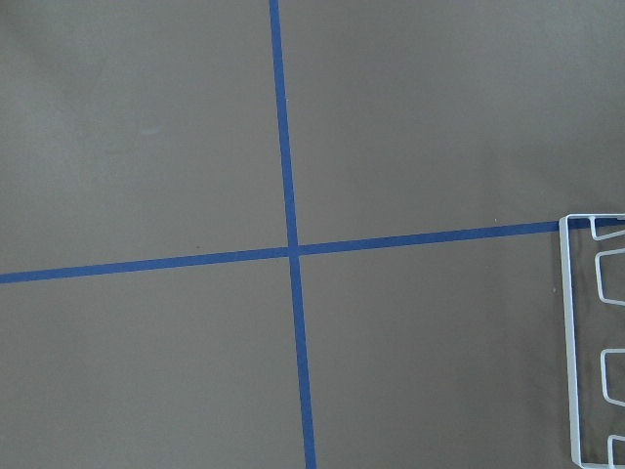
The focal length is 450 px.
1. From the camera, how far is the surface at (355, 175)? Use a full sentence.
From the viewpoint of this photo, the surface at (355, 175) is 46.4 centimeters away.
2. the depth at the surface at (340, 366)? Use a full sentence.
In this image, the depth of the surface at (340, 366) is roughly 43.9 centimeters.
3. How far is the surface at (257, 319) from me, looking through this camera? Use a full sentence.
From the viewpoint of this photo, the surface at (257, 319) is 45.2 centimeters away.
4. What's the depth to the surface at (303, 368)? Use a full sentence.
The photo places the surface at (303, 368) at a depth of 44.2 centimeters.
